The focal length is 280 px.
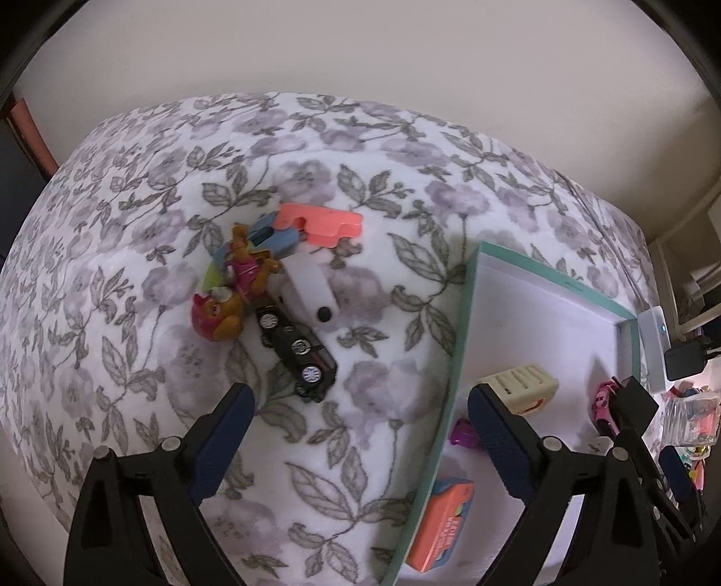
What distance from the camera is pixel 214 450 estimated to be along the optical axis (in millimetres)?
73

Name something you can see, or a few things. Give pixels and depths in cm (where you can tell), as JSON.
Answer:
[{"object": "tray", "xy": [455, 361]}, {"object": "white cylinder", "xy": [313, 291], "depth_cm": 16.3}, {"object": "black toy car", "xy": [300, 354], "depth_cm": 16.3}, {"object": "brown figurine", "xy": [230, 293], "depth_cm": 17.3}, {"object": "floral blanket", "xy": [135, 253], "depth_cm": 21.2}]

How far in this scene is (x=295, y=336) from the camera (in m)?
0.168

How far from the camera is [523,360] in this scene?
19.7 centimetres

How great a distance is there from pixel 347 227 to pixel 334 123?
178mm

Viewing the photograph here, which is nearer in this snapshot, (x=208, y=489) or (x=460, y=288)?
(x=208, y=489)

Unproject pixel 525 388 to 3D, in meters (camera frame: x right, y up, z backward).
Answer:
(0.101, -0.048, -0.142)

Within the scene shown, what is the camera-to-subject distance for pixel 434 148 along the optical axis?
281mm

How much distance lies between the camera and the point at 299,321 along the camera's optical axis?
0.175 m

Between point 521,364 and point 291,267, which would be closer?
point 291,267

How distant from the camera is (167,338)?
188mm

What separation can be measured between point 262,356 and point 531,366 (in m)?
0.191

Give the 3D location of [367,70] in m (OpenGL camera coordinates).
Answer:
(0.012, 0.333, -0.280)

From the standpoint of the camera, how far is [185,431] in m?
0.164

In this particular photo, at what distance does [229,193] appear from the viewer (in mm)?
241

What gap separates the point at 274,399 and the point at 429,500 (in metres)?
0.125

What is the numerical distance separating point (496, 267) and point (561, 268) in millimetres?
97

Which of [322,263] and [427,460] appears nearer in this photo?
[427,460]
